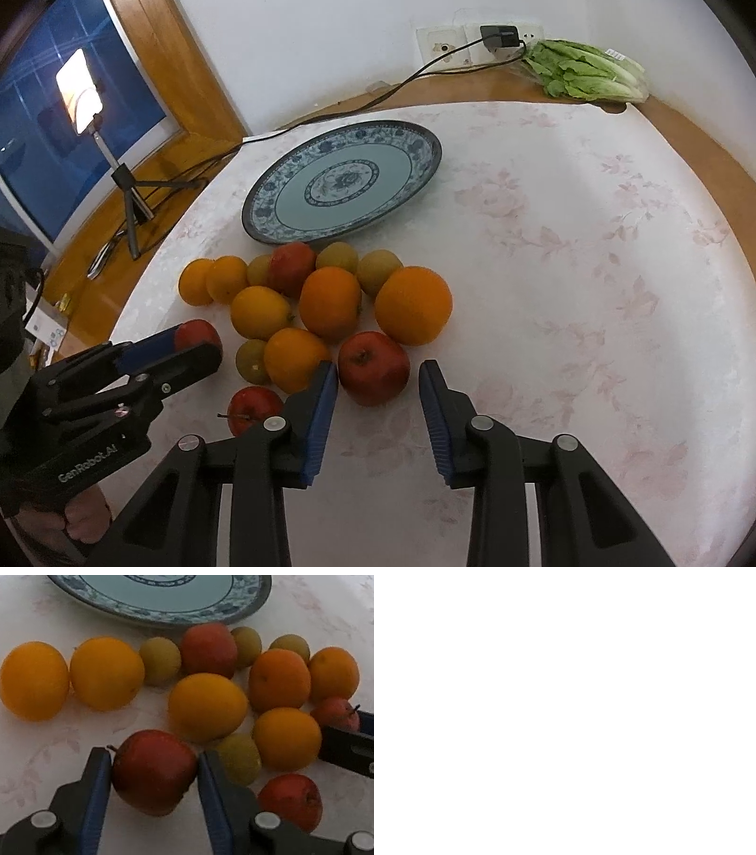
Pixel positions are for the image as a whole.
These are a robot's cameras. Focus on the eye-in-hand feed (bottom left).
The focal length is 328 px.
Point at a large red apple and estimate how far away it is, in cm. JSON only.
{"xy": [153, 770], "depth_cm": 10.9}
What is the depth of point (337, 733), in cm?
13.9
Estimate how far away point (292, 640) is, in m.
0.181
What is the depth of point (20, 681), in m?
0.131
